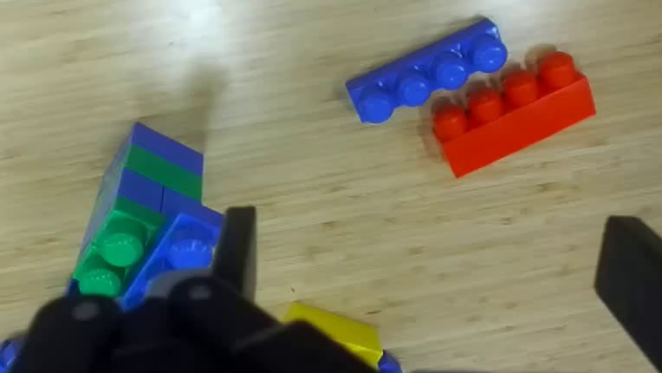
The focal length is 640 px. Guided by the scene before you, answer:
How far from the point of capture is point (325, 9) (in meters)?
0.485

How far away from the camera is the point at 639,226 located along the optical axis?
15.1 centimetres

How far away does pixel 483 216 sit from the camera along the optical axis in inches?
24.06

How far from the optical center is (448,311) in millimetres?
668

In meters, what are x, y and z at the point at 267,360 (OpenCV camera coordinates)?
(-0.009, 0.025, 0.091)

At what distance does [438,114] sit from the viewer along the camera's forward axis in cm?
53.0

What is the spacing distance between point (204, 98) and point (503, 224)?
0.310 m

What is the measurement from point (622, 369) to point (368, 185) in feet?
1.329

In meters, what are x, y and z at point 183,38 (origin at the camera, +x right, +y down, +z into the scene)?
(-0.113, -0.113, 0.481)

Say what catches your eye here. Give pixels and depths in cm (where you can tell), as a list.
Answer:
- blue brick [428,73]: 49.7 cm
- red brick [515,124]: 52.6 cm
- yellow block [346,330]
- tower [167,171]: 47.5 cm

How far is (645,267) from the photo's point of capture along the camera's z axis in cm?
14.1

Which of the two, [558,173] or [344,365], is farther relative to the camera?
[558,173]

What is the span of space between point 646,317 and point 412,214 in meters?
0.456

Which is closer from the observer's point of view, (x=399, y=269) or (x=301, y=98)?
(x=301, y=98)

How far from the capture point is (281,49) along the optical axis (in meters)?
0.497

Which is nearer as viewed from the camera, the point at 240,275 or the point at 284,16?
the point at 240,275

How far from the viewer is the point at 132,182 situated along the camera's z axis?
1.425ft

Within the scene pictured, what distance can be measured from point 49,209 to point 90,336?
19.15 inches
